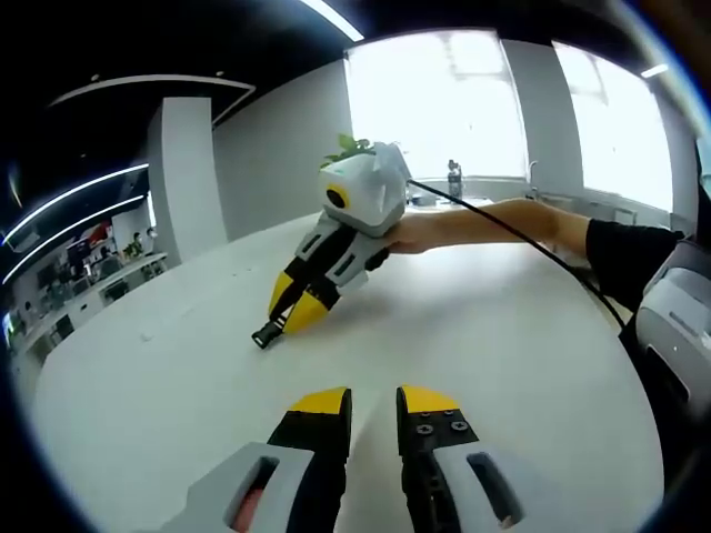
Query: What is the distance between the camera and pixel (497,238)?
Result: 27cm
Query: Pixel (539,218) or pixel (209,396): which one is farther away from the camera?
Result: pixel (539,218)
Query: How far back from the lens is the table near (522,354)?
Result: 15cm
Query: Is pixel (443,309) or pixel (234,130) the nearer one?
Result: pixel (443,309)
Query: Which of pixel (486,169) and pixel (320,141) is at the greater distance from the camera?
Result: pixel (320,141)
Query: I want to know how far pixel (320,141) is from the table near (522,354).
Result: 273cm
Query: In three-dimensional space, how far apart are pixel (209,396) and pixel (539,218)?
Result: 43cm
